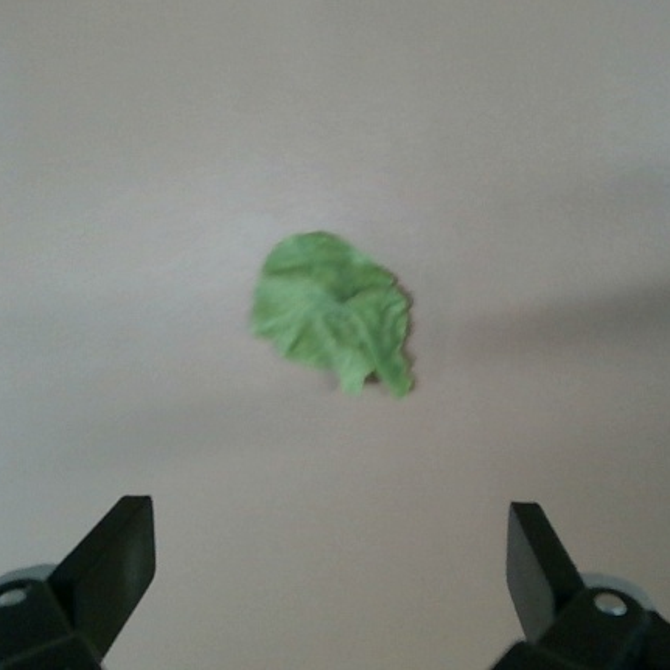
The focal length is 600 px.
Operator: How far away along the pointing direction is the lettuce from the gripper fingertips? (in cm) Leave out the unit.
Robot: 23.4
